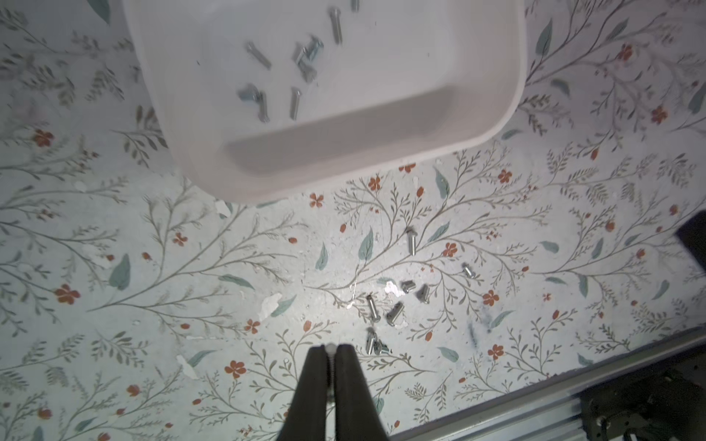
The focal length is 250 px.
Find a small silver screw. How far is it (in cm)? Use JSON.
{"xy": [251, 48], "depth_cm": 19.9}
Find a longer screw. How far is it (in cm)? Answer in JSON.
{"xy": [371, 302], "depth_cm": 24.7}
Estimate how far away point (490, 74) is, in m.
0.196
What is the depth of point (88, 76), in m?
0.196
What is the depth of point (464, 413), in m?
0.283
